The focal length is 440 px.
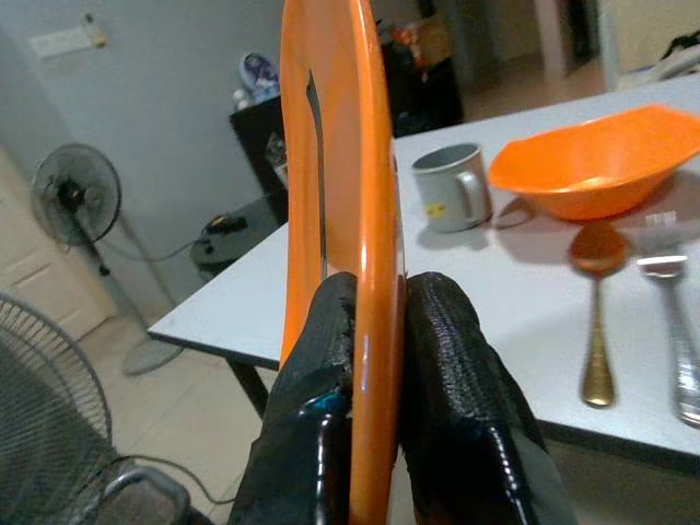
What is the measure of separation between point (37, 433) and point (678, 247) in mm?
783

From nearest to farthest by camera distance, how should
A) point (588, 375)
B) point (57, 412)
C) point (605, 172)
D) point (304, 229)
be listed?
point (304, 229) → point (588, 375) → point (605, 172) → point (57, 412)

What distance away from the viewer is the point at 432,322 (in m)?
0.071

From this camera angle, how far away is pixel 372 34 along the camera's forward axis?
75mm

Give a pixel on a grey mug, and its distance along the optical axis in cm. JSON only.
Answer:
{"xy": [447, 186], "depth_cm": 46.1}

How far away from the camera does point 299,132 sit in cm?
19.2

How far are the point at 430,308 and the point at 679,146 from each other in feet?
1.400

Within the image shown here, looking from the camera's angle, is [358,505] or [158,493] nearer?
[358,505]

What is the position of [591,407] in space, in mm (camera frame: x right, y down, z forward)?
(136, 84, 250)

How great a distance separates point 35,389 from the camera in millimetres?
648

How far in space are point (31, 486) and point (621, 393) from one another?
0.709 m

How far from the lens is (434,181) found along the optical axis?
0.461 m

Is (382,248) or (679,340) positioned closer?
(382,248)

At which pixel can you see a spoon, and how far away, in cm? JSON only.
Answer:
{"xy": [595, 318], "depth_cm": 30.3}

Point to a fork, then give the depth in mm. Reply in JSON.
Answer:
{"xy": [674, 318], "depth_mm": 277}

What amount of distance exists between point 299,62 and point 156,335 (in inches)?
19.35

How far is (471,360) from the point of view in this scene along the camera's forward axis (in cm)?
6.4

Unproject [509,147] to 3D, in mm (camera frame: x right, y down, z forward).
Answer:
(173, -122, 484)

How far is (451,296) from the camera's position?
0.077m

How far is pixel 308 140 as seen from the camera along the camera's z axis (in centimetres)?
17.9

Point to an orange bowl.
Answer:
(595,164)
